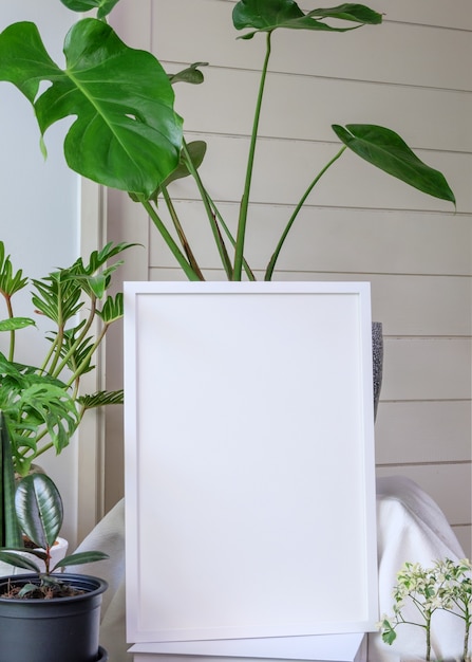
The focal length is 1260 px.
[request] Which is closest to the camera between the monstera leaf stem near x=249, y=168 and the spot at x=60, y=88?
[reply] spot at x=60, y=88
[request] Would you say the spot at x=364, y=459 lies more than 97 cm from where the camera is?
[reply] Yes
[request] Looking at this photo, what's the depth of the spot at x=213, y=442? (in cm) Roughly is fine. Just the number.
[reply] 173
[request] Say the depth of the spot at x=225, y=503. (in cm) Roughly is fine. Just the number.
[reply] 172
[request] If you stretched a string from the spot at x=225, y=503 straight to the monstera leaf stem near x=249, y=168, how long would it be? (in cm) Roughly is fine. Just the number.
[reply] 54
